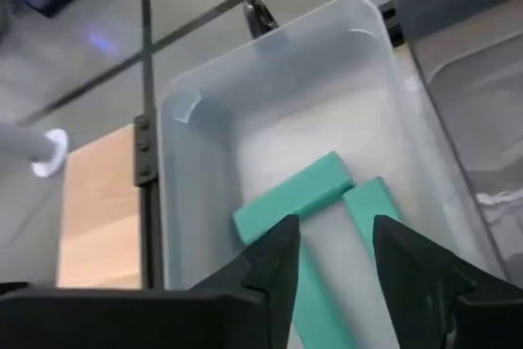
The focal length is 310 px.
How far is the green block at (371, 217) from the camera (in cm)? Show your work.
Actual size ≈ 2.3 cm
Edges: (356, 225), (395, 206)
Apparent size = √((395 - 356)² + (225 - 206)²) = 43 px
Distance from the camera = focal length · actual size / apparent size = 310 · 2.3 / 43 = 16.6 cm
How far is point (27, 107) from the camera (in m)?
2.099
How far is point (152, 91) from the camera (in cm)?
162.3
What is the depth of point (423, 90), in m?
0.191
